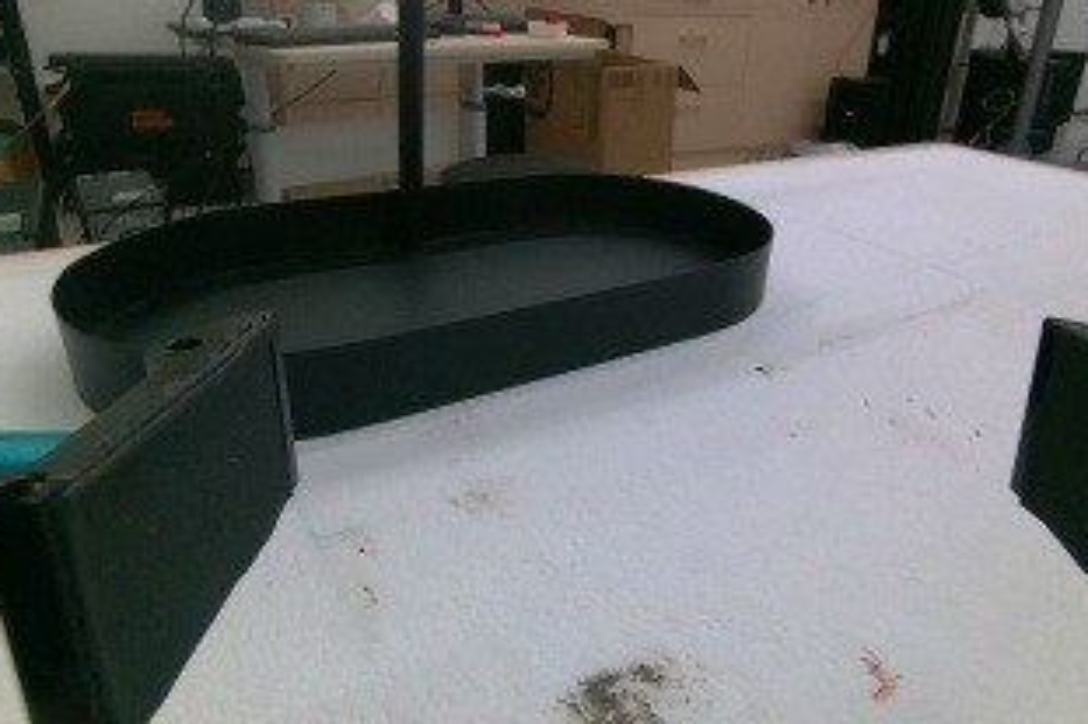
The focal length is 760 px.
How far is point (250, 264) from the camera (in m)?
0.346
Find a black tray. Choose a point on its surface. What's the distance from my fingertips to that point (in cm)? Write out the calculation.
Where the fingertips would meet: at (642, 354), depth ≈ 11.4 cm
Black tray: at (557, 274), depth ≈ 36.8 cm
Forward = object depth − fingertip depth = 36.8 − 11.4 = 25.4 cm
Right of the fingertips ≈ -1.9 cm
Down from the fingertips ≈ -2.2 cm
Distance = √(forward² + right² + down²) = √(25.4² + (-1.9)² + (-2.2)²) = 25.6 cm
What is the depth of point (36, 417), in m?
0.241
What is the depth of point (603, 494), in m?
0.215
